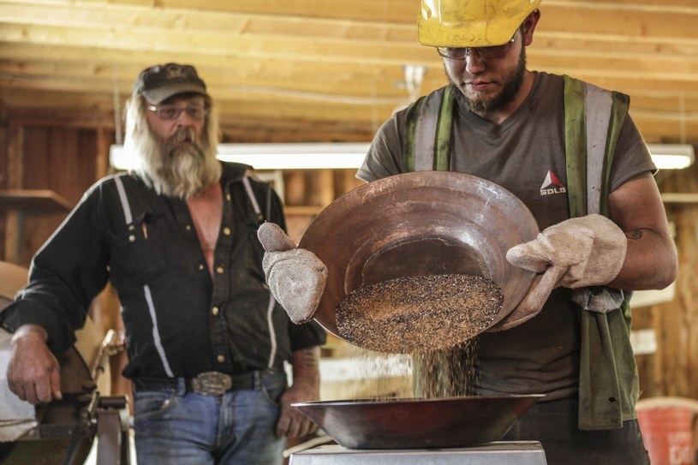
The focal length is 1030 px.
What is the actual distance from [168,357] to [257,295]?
1.09ft

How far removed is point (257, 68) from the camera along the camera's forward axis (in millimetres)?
6949

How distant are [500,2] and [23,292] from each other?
164 centimetres

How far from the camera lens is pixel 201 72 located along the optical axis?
7.13m

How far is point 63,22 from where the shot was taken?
5.62 meters

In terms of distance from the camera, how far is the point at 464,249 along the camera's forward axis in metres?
2.12

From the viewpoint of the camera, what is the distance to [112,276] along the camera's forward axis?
3.13 metres

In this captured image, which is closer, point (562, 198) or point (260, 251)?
point (562, 198)

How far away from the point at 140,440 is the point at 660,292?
659 centimetres

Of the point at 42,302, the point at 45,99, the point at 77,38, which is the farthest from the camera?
the point at 45,99

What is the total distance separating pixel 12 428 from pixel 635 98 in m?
6.49

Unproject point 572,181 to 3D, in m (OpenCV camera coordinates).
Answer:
(0.46, -0.11, 2.12)

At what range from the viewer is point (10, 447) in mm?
2701

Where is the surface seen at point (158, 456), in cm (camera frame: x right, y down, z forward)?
(-53, 63, 290)

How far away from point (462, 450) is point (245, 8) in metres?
4.14

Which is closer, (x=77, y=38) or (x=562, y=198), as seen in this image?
(x=562, y=198)

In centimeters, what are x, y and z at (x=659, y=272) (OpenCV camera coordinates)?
(60, 8, 199)

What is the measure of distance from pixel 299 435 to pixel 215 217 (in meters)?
0.72

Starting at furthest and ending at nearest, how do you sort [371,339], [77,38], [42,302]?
[77,38]
[42,302]
[371,339]

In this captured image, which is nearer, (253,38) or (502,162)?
(502,162)

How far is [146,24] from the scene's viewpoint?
5734mm

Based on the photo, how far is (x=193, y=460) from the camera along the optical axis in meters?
2.88

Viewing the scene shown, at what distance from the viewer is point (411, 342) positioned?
197cm
